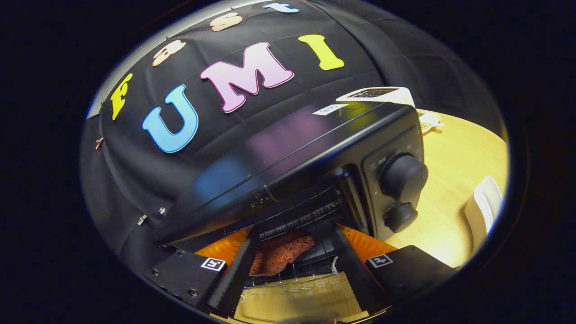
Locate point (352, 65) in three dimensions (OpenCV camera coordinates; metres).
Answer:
(0.324, -0.639, 0.559)

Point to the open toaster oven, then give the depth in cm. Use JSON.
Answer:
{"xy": [315, 162], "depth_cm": 7.4}

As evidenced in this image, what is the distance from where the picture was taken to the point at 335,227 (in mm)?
133

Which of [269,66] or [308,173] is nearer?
[308,173]

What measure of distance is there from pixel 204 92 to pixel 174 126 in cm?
23.3

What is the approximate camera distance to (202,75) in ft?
1.472

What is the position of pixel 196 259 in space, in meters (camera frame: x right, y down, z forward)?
(-0.061, 0.068, 0.061)

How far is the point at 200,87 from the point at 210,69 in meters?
0.110

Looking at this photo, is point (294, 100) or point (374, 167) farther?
point (294, 100)

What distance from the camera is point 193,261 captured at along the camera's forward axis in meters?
0.058

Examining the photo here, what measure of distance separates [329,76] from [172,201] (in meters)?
1.132

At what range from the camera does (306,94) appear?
589 mm

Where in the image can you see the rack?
[297,275]

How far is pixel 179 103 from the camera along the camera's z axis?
1.542 ft

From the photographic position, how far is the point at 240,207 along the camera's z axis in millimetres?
80

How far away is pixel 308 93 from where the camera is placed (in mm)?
588

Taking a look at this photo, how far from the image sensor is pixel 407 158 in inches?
3.13

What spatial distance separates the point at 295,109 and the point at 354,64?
48.9 centimetres

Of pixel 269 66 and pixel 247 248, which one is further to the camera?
pixel 269 66
